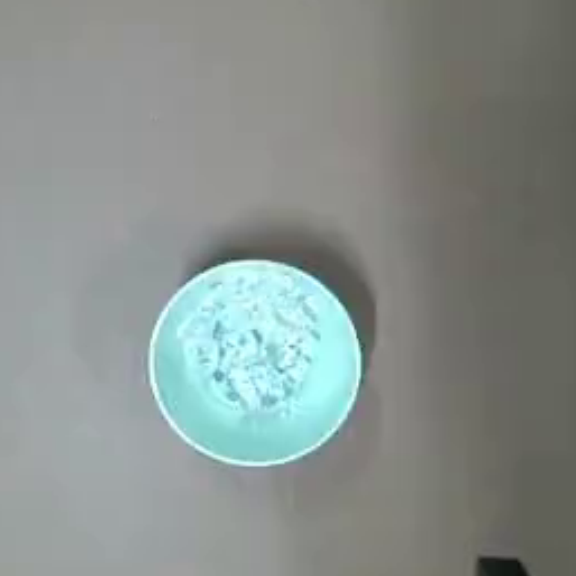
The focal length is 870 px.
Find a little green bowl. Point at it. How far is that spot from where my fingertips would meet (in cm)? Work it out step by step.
Where the fingertips would meet: at (224, 570), depth ≈ 15.6 cm
Little green bowl: at (229, 433), depth ≈ 59.1 cm
Ahead = object depth - fingertip depth = 59.1 - 15.6 = 43.5 cm
Right of the fingertips ≈ -1.9 cm
Down from the fingertips ≈ 4.8 cm
Distance = √(ahead² + right² + down²) = √(43.5² + (-1.9)² + 4.8²) = 43.8 cm
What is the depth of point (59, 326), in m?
0.61
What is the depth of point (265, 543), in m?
0.62
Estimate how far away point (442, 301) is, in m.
0.60
